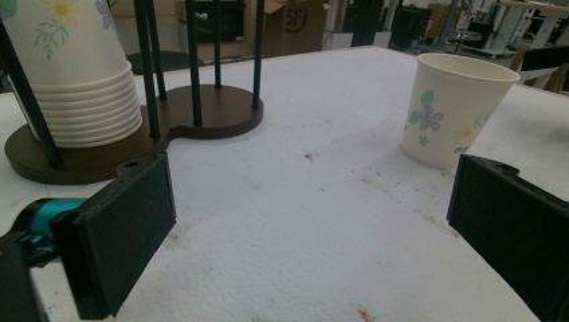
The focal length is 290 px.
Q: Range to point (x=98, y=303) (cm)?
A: 5.7cm
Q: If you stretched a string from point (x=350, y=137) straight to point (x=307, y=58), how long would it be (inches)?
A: 11.4in
